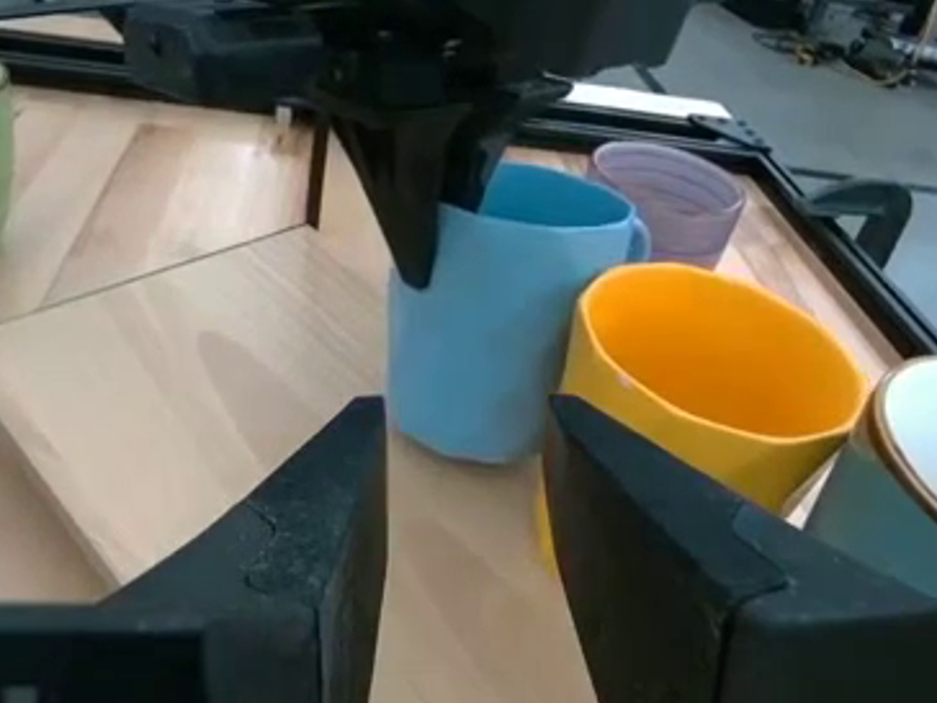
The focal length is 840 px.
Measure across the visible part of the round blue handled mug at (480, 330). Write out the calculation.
Real size: about 12.3 cm
Edges: (415, 441), (572, 175)
Size in the image = sqrt((572 - 415)^2 + (441 - 175)^2) = 309 px
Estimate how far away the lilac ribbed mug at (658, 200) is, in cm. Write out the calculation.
Real size: about 8.3 cm
Edges: (591, 169), (733, 236)
Size in the image = sqrt((733 - 591)^2 + (236 - 169)^2) = 157 px
Depth = focal length * real size / size in the image = 840 * 8.3 / 157 = 44.4 cm
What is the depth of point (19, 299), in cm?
45.5
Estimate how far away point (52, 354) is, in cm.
35.1
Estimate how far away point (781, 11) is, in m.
4.208
